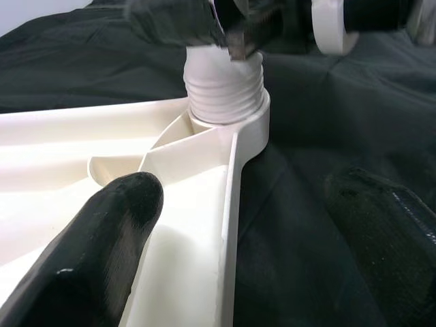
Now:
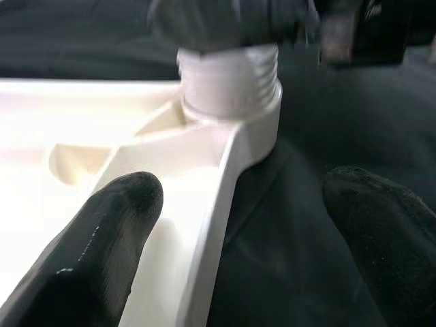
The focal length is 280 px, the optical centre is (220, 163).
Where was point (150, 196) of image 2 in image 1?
on the gripper
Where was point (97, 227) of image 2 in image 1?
on the gripper
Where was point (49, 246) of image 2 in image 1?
on the gripper
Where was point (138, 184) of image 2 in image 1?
on the gripper
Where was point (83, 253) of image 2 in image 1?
on the gripper
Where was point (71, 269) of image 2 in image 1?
on the gripper
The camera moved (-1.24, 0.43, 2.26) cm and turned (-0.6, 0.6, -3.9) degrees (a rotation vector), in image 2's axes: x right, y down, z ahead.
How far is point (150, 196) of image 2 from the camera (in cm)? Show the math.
Same point in image 1: it moves with the camera, so can't triangulate
Depth by eye: about 8.9 cm
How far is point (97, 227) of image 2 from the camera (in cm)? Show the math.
Same point in image 1: it moves with the camera, so can't triangulate
Depth by eye: about 6.2 cm
